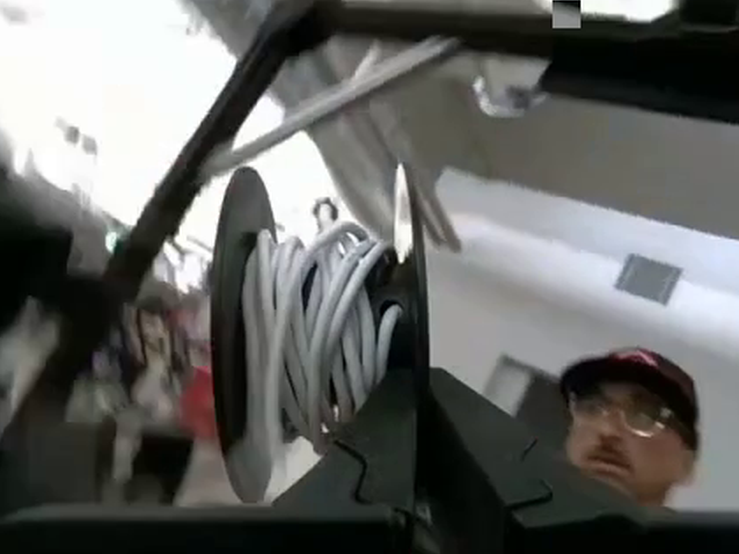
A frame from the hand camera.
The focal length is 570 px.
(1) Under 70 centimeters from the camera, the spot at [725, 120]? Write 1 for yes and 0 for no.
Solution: 1
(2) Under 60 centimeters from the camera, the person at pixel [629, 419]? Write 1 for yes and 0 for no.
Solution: 0
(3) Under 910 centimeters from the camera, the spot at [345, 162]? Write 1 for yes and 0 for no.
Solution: 1
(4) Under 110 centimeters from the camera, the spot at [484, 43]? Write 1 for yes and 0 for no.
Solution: 1
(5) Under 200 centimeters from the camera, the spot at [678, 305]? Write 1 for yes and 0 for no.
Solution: 0
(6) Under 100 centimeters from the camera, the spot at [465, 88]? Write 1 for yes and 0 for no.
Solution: 0
